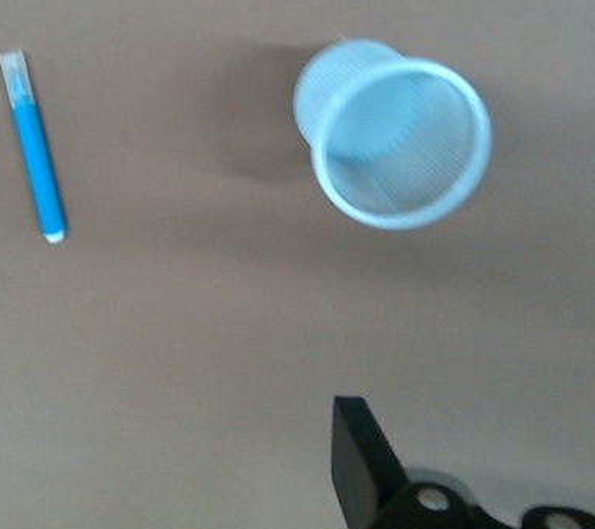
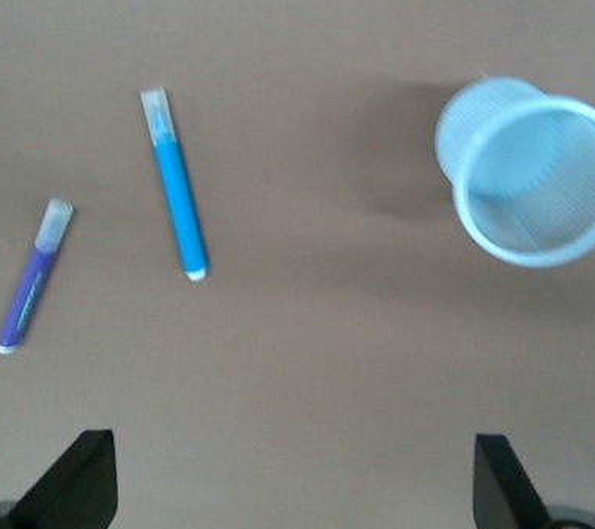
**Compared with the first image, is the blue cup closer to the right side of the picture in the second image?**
yes

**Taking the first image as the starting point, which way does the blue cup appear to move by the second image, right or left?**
right

